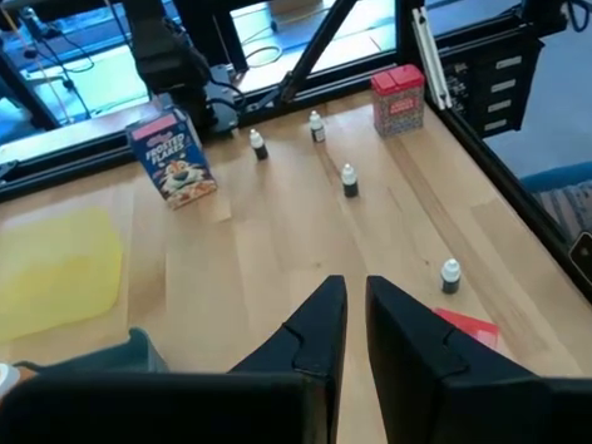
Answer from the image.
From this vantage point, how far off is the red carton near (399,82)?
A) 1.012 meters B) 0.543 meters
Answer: B
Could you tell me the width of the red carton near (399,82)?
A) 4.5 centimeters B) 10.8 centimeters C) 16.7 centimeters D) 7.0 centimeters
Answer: D
